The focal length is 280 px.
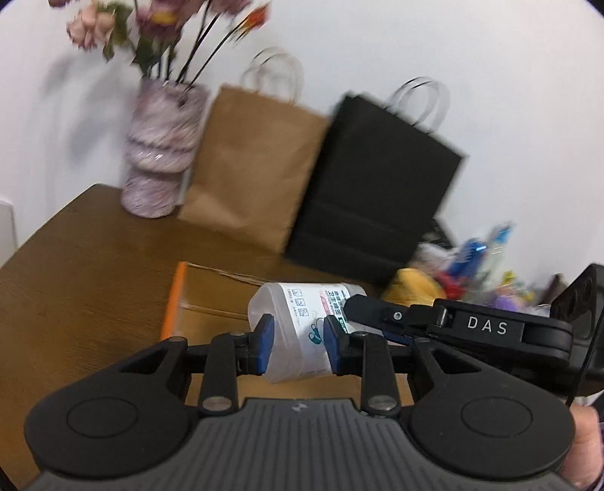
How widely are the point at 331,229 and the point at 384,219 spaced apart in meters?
0.104

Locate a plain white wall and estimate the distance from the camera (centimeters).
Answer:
(378, 45), 43.7 centimeters

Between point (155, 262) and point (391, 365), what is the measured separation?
375 millimetres

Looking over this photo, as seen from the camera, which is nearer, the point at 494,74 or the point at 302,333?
the point at 302,333

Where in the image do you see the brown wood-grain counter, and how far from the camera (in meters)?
(76,264), 0.287 meters

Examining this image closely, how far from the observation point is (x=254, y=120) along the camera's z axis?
45.2cm

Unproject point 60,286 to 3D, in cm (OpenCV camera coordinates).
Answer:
(-29.3, 4.1, 24.8)

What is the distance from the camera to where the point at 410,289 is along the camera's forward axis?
47.9 cm

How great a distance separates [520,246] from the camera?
0.781 meters

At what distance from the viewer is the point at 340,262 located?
1.800ft

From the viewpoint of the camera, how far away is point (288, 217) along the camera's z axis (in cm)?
51.6

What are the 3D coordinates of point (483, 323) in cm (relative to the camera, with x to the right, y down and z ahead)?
(11.1, 4.3, 14.1)

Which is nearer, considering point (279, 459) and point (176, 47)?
point (279, 459)

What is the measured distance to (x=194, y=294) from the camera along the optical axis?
0.999 feet

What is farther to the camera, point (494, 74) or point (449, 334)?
point (494, 74)

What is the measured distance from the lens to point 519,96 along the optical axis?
0.502 m

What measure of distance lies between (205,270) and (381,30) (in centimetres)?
54.9

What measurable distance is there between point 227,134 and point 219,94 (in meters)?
0.079

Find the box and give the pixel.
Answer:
[211,298]

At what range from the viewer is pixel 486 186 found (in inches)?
25.19
